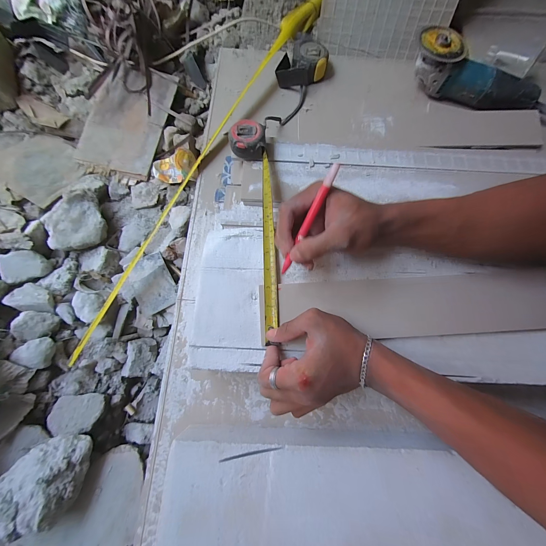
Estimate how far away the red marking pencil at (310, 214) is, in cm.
27.5
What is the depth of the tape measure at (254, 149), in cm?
37.1
